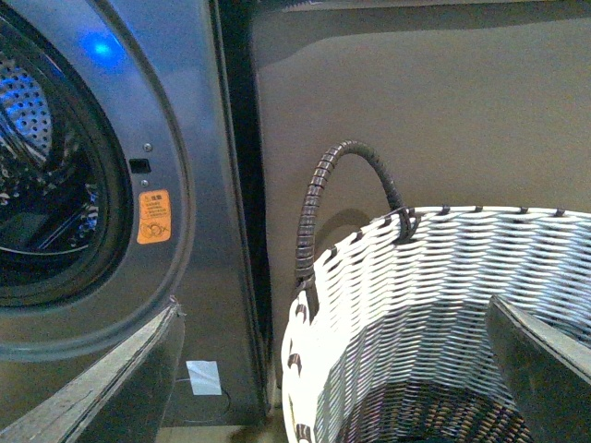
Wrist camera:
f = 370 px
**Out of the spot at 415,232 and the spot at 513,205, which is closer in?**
The spot at 415,232.

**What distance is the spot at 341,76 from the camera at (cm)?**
33.7 cm.

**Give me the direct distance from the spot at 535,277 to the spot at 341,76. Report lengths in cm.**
29.5 cm.

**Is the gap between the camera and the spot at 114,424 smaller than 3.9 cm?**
No.

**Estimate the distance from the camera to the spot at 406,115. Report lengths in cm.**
35.4 cm.

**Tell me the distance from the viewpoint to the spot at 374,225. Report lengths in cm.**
32.1 cm.

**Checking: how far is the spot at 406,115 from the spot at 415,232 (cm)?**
11.3 cm.

